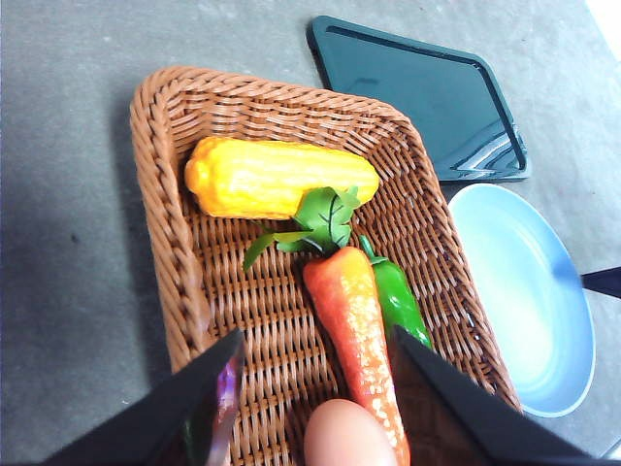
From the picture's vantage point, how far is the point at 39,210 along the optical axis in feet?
0.738

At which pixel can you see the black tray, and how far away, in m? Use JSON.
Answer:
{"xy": [426, 107], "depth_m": 0.449}

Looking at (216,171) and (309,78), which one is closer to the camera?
(216,171)

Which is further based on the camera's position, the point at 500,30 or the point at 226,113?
the point at 500,30

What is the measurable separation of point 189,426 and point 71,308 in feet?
0.544

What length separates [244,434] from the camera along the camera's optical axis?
22.8 centimetres

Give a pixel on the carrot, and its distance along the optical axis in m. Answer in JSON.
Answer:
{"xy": [354, 325], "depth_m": 0.249}

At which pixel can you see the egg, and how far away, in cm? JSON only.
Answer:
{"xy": [348, 434], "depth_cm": 21.9}

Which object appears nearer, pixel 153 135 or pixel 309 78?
pixel 153 135

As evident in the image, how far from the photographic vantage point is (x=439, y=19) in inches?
21.30

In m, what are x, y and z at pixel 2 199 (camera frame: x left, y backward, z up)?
(0.158, -0.218, 0.016)

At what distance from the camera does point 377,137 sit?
0.320m

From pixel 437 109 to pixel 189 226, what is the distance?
30.9 cm

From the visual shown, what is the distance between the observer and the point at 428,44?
489 millimetres

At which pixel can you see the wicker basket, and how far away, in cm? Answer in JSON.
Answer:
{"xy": [161, 194], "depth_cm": 19.3}

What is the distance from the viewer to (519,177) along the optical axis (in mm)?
496

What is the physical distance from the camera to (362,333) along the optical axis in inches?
9.86

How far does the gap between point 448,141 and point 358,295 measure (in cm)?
26.0

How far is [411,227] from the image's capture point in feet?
1.022

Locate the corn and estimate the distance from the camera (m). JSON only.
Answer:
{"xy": [262, 177], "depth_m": 0.235}

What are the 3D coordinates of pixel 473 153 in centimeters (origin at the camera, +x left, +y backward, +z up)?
(-15.9, -46.6, 8.3)

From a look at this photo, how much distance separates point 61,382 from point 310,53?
31.0 centimetres
